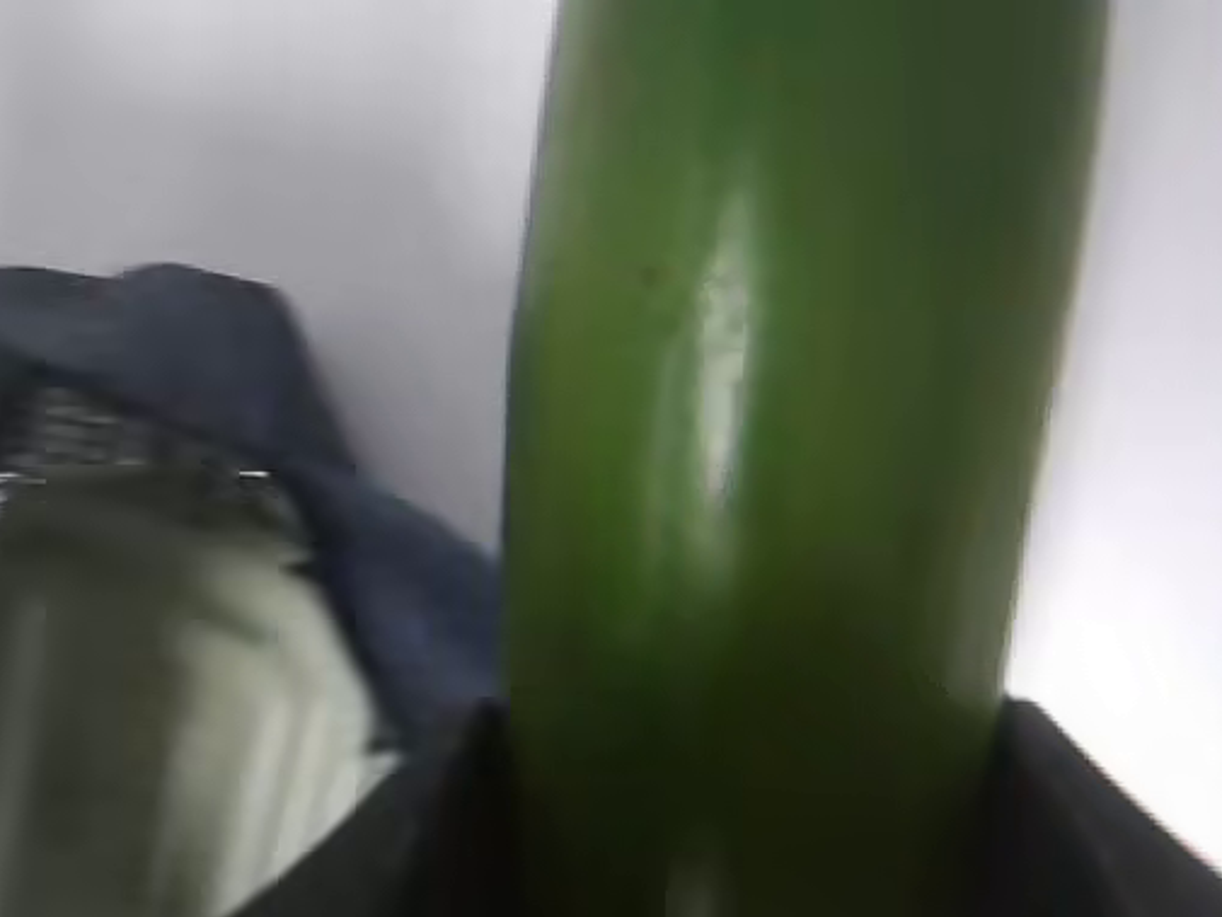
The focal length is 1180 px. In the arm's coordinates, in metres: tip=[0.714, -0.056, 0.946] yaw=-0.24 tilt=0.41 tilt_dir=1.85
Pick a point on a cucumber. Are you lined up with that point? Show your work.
Cucumber: pixel (780, 555)
Going straight down, the gripper lands at: (737, 785)
Gap right in the picture ≈ 0.008 m
Gap up in the picture ≈ 0.026 m
Picture right, in the arm's axes = (cos(yaw), sin(yaw)) = (cos(-0.24), sin(-0.24)) = (0.971, -0.238)
Picture up, in the arm's axes = (-sin(yaw), cos(yaw)) = (0.238, 0.971)
Move = gap right × picture right + gap up × picture up = 0.008 × (0.971, -0.238) + 0.026 × (0.238, 0.971) = (0.014, 0.023) m
Target = tip + move = (0.714, -0.056) + (0.014, 0.023) = (0.728, -0.033) m
Length of the move = √(0.014² + 0.023²) = 0.027 m
Lined up (within 0.02 m)? 0.027 ≥ 0.02, so no
